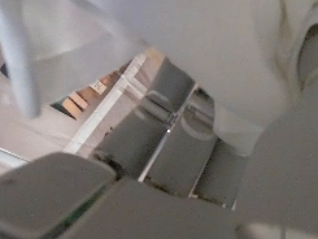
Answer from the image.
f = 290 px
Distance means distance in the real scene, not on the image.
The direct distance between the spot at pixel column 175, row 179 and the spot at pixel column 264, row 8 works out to 6 cm.
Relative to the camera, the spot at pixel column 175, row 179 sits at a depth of 11 cm.
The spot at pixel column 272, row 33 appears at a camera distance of 8 cm.
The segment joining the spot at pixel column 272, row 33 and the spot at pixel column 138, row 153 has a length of 6 cm.
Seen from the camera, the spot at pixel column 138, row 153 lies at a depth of 11 cm.
